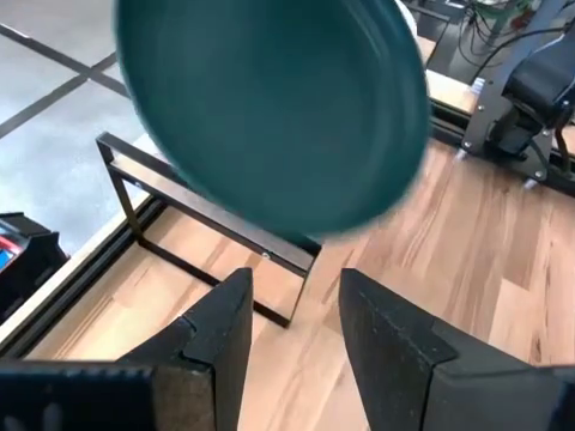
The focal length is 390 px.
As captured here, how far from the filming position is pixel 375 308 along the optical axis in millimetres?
81

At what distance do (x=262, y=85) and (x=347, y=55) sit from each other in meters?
0.058

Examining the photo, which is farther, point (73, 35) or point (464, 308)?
point (73, 35)

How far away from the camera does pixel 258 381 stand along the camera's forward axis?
1.263 feet

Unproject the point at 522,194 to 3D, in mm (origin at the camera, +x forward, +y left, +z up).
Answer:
(594, -350, 31)

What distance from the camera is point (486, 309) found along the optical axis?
46.9 centimetres

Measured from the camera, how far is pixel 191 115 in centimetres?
21.9

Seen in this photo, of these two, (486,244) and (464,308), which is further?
(486,244)

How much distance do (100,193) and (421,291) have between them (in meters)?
1.405

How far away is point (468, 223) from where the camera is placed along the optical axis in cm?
54.5

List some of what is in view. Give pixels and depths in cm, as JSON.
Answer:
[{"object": "green plate", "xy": [277, 108], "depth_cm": 23.6}]

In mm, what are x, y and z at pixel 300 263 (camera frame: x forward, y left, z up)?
(301, -9, -37)

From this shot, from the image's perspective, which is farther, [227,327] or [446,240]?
[446,240]

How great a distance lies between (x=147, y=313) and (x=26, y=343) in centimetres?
11.7

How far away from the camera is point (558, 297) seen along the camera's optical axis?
0.492m

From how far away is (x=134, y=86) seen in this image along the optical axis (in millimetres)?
202

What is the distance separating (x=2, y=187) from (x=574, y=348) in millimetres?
1803

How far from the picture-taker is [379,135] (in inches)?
9.63
